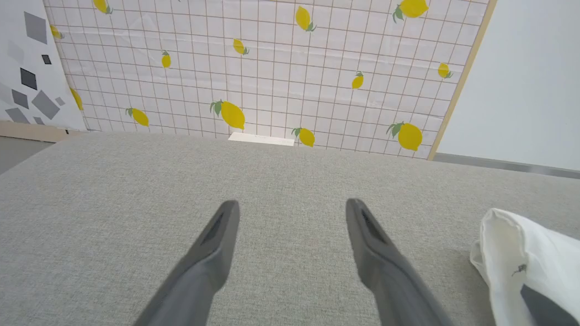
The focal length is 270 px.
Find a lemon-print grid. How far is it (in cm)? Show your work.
Pixel: (301, 64)
Endpoints: (68, 79), (458, 79)
Apparent size = 458 - 68 = 390 px
True size: about 118.7 cm
Distance = focal length * true size / apparent size = 270 * 118.7 / 390 = 82.2 cm
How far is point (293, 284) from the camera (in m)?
0.21
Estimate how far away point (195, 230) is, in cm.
25.0
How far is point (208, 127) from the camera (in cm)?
91.3
